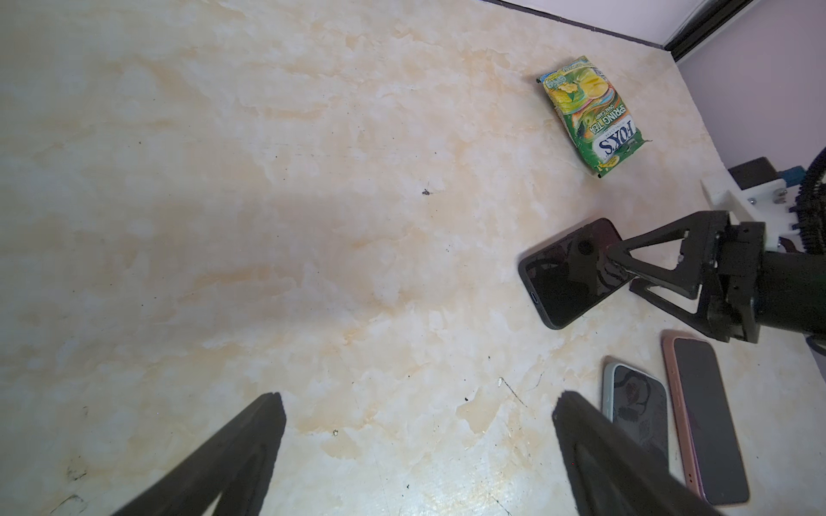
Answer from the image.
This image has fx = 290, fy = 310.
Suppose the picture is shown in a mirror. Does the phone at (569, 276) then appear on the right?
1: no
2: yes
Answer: 1
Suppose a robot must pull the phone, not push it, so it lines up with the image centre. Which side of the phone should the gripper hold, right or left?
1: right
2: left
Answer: 2
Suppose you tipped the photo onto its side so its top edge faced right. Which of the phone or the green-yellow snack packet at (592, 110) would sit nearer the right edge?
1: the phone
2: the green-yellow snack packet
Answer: 2
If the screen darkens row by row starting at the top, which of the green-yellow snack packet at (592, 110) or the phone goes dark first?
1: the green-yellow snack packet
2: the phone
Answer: 1
